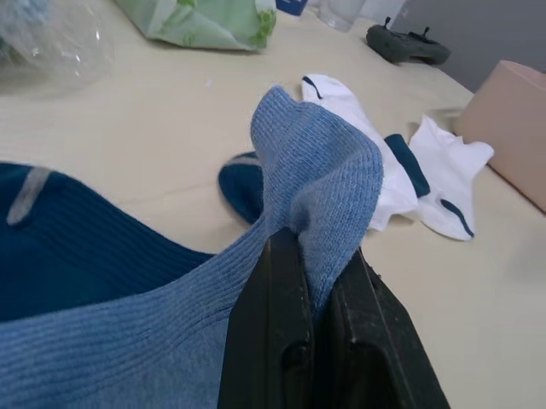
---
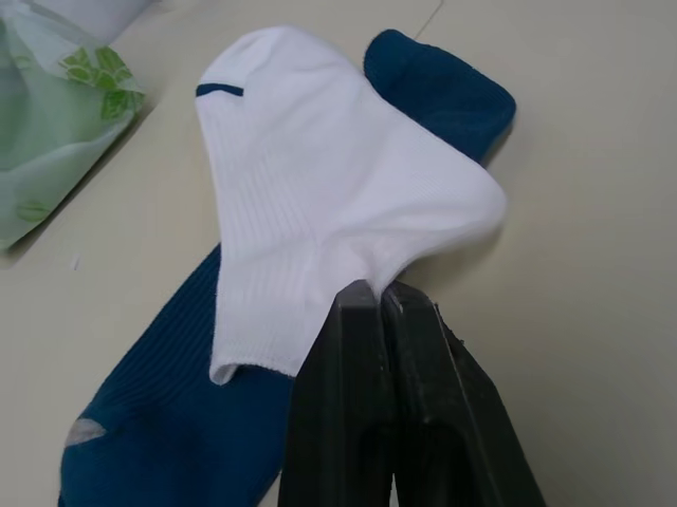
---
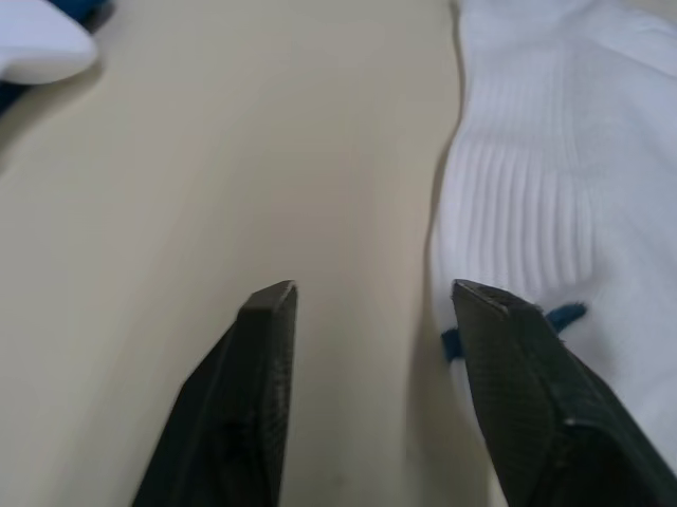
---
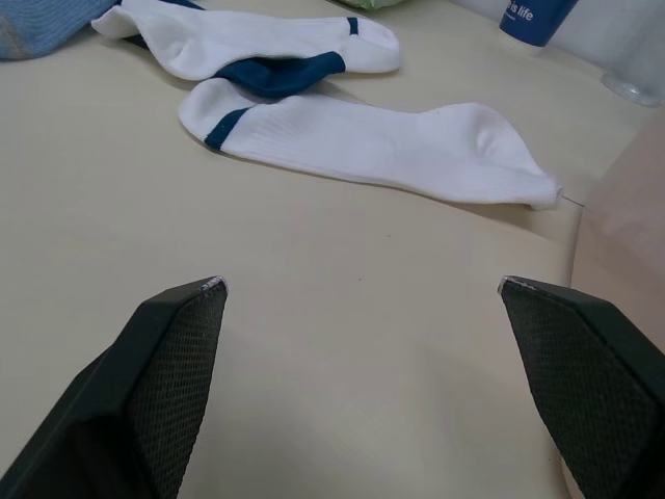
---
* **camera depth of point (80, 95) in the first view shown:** 0.23m.
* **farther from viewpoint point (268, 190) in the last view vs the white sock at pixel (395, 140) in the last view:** The white sock at pixel (395, 140) in the last view.
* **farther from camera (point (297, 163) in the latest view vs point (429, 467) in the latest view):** Point (297, 163) in the latest view.
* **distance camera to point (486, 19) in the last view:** 0.55m.
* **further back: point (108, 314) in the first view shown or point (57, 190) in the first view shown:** Point (57, 190) in the first view shown.
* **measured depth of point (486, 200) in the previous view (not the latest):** 0.13m.
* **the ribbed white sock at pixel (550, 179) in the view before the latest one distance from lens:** 0.14m.
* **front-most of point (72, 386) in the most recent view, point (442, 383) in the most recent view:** Point (72, 386) in the most recent view.
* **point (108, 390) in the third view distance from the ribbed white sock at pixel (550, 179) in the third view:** 0.14m.
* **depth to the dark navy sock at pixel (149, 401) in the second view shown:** 0.13m.
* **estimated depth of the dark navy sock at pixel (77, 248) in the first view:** 0.15m.
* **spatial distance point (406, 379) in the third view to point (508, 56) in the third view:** 0.14m.
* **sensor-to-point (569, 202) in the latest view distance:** 0.25m.
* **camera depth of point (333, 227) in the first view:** 0.07m.
